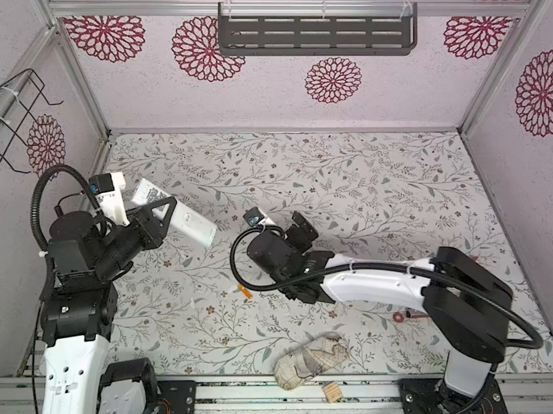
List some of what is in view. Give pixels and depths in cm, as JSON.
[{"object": "crumpled patterned cloth", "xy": [314, 356], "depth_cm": 77.6}]
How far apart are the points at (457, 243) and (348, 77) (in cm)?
55.1
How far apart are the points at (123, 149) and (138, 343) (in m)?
0.595
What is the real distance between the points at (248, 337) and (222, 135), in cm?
62.9
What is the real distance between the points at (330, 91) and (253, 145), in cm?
29.1
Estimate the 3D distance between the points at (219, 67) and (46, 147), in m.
0.503
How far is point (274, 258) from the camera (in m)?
0.656
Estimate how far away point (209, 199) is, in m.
1.072
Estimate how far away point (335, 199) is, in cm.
108.6
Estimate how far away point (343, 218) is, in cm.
102.6
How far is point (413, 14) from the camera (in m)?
0.927
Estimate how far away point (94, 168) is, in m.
1.199
